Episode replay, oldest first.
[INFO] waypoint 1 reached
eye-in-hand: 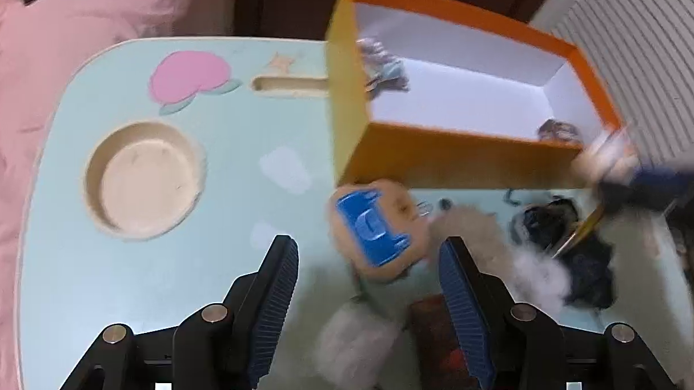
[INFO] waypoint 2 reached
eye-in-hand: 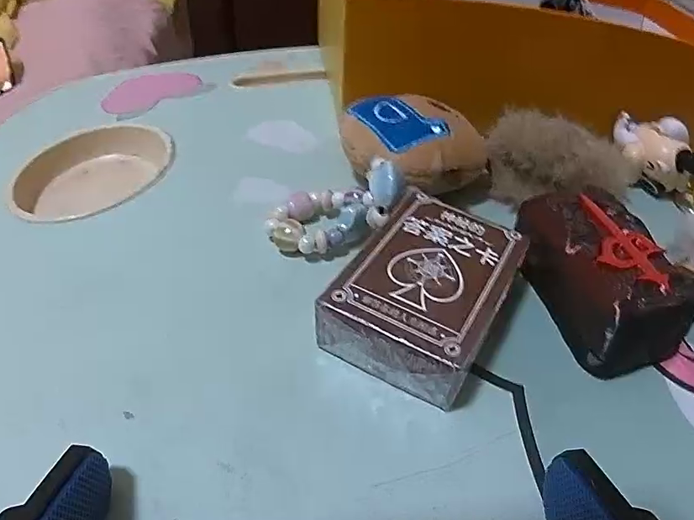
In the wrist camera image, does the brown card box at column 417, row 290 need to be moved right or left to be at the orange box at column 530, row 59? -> right
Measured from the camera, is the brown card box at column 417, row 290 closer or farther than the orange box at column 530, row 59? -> closer
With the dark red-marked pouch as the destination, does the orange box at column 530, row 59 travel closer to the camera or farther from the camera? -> closer
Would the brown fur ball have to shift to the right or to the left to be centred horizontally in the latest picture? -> left
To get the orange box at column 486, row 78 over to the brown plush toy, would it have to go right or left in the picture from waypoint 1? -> left
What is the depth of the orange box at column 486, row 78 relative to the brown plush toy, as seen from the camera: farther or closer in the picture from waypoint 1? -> farther
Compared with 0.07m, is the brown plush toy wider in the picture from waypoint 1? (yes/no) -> no
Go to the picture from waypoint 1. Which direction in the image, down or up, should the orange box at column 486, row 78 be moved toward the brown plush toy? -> down
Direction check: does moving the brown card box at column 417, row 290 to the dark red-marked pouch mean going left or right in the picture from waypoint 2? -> right
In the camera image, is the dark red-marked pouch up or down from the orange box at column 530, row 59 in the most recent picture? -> down
